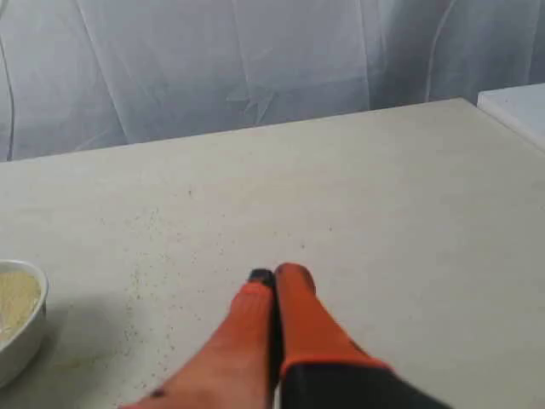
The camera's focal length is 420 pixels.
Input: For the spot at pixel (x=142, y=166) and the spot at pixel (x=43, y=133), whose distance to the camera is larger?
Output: The spot at pixel (x=43, y=133)
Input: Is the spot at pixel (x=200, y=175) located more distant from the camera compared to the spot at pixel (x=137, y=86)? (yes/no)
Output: No
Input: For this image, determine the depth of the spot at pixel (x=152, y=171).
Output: Roughly 595 mm
